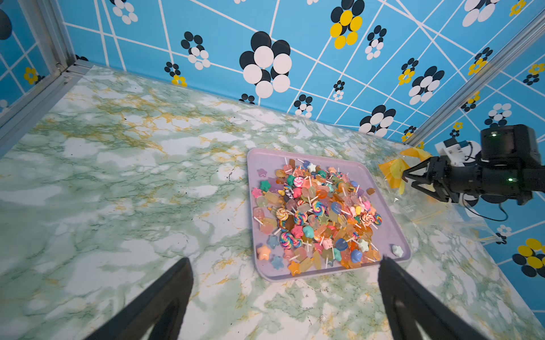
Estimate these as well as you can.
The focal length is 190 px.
Straight-line range from the fingertips to the lilac tray at pixel (264, 158): 38.2 cm.
In the photo, the orange star at pixel (294, 267) is found to the right of the gripper.
